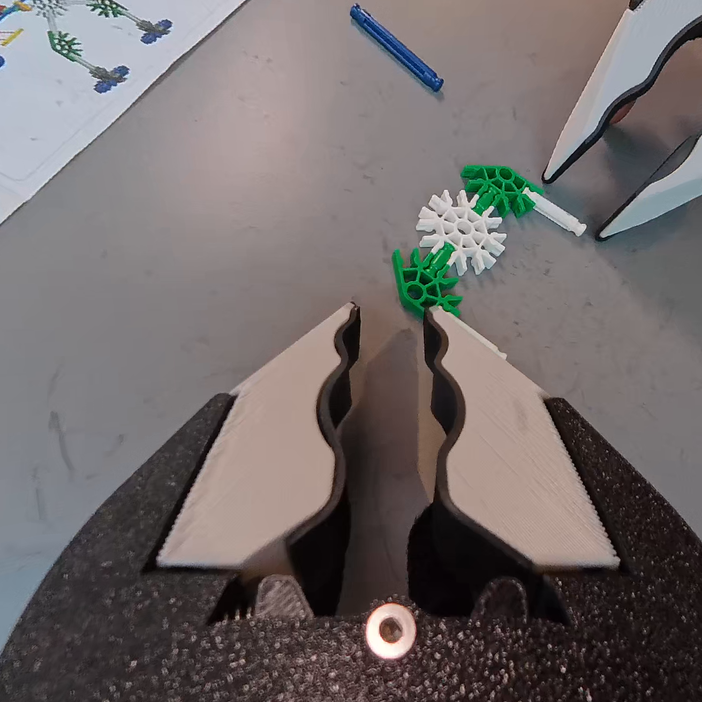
(1) Report the depth value at the spot at (680, 491).
Solution: 0.157 m
(2) The spot at (416, 162) is how far from the camera?
Solution: 0.190 m
(3) Please tell me whether the spot at (662, 91) or the spot at (523, 565) is farther from the camera.
Solution: the spot at (662, 91)
(4) What's the depth to the spot at (45, 360)?
Solution: 0.147 m
(5) How much distance separates the camera from the spot at (221, 24)?
Solution: 0.198 m
(6) the depth at the spot at (425, 521)?
Solution: 0.144 m
